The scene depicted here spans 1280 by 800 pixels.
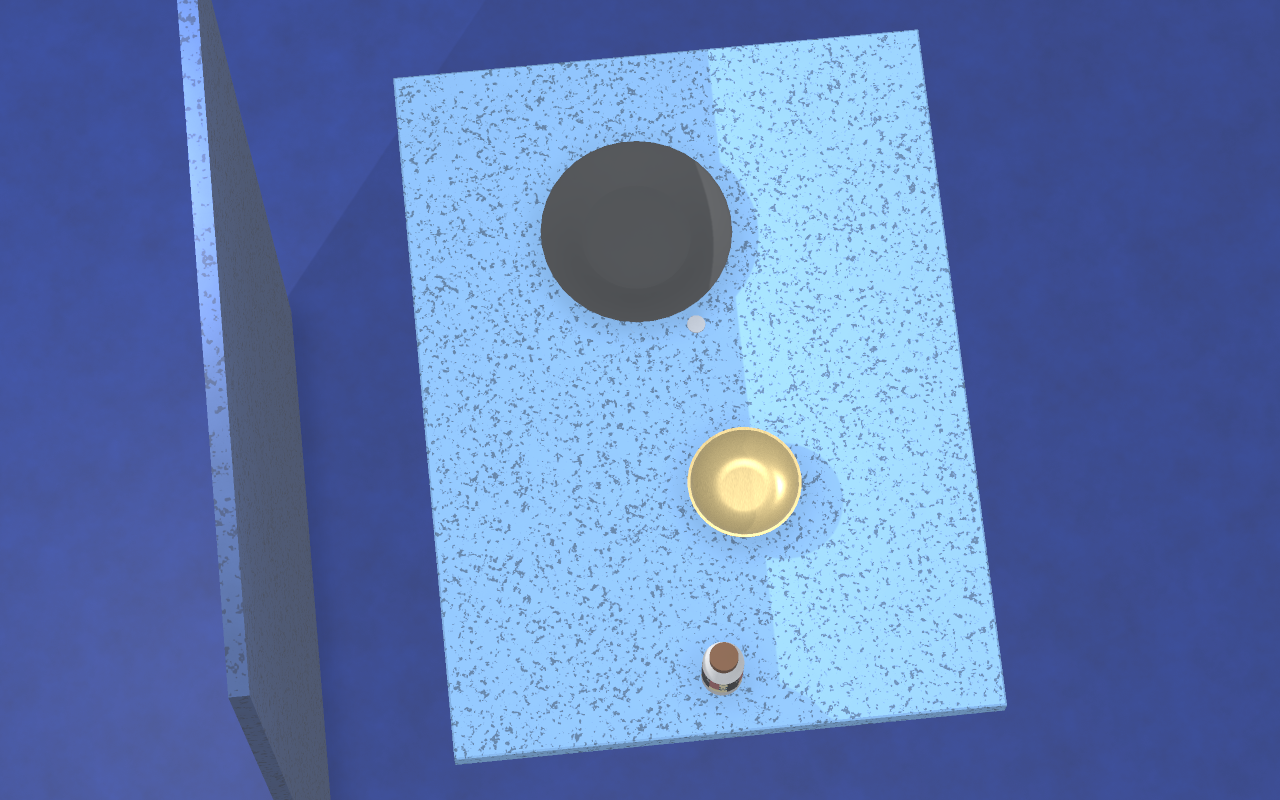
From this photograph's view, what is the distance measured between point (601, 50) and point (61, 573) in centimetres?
98.8

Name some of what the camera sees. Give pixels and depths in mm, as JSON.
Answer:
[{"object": "plate", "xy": [636, 231], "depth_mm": 4240}, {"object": "bowl", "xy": [744, 482], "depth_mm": 4160}]

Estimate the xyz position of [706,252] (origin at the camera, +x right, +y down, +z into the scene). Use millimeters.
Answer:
(72, -159, 4225)

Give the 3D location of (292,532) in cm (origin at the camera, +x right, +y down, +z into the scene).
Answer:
(-41.0, 15.6, 461.1)

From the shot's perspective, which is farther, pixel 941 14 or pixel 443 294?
pixel 941 14

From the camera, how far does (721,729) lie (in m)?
4.087

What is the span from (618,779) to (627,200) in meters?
0.946

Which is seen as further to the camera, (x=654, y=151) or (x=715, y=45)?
(x=715, y=45)

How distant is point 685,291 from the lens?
13.809 ft

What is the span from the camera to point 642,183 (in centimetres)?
425.5

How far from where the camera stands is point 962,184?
16.817ft

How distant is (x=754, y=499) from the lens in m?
4.155

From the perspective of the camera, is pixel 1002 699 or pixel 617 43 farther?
pixel 617 43

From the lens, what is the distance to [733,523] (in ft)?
13.592

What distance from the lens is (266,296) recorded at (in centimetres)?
454.2

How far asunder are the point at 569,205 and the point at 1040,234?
1055mm

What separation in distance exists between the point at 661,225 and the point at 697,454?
27.0 centimetres

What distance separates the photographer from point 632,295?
4.215 m
